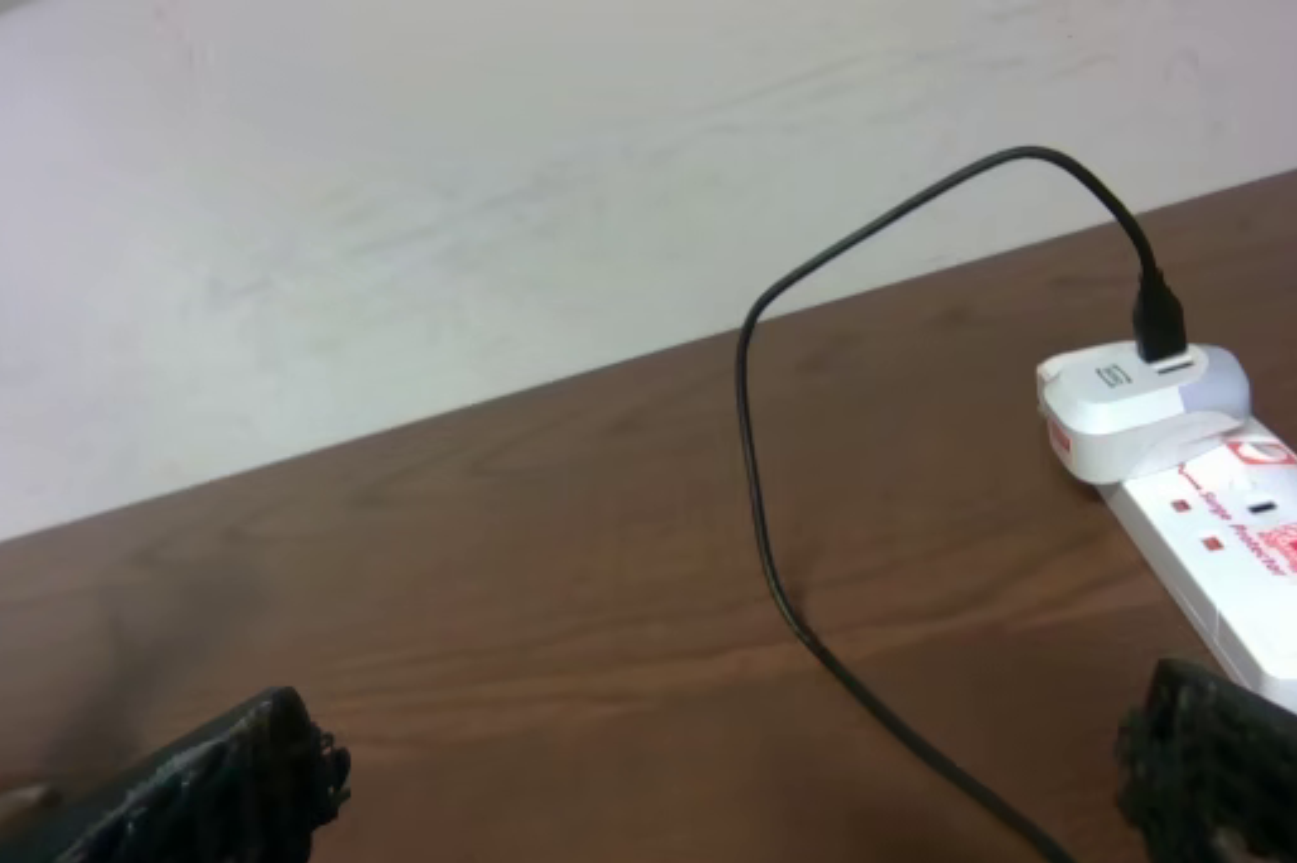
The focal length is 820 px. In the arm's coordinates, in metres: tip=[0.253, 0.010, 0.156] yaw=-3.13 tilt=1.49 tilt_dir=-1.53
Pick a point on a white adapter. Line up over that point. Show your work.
White adapter: at (1136, 415)
Where the gripper would land: below the picture
Error right in the picture ≈ 0.131 m
Error up in the picture ≈ 0.204 m
Picture right, in the arm's axes = (cos(yaw), sin(yaw)) = (cos(-3.13), sin(-3.13)) = (-1.000, -0.012)
Picture up, in the arm's axes = (-sin(yaw), cos(yaw)) = (0.012, -1.000)
Move = error right · picture right + error up · picture up = 0.131 · (-1.000, -0.012) + 0.204 · (0.012, -1.000) = (-0.129, -0.206) m
New position = tip + move = (0.253, 0.010) + (-0.129, -0.206) = (0.124, -0.196) m
Length of the move = √((-0.129)² + (-0.206)²) = 0.243 m
Already lined up (within 0.02 m)? 0.243 ≥ 0.02, so no
